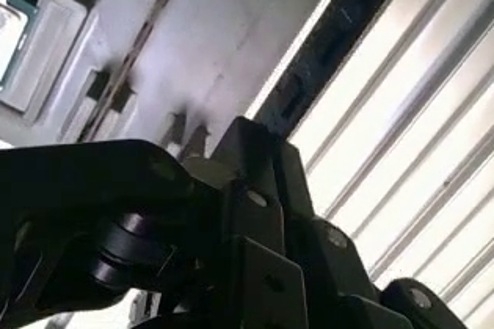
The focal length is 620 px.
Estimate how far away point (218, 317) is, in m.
0.084
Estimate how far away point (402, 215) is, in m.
0.286
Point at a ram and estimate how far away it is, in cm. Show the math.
Position in the image: (339, 27)
Opposite edges: (320, 16), (357, 41)
Size in pixels = sqrt((357 - 320)^2 + (41 - 16)^2) = 45 px
True size: about 1.1 cm
Depth = focal length * true size / size in pixels = 620 * 1.1 / 45 = 15.2 cm
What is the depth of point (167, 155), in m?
0.118
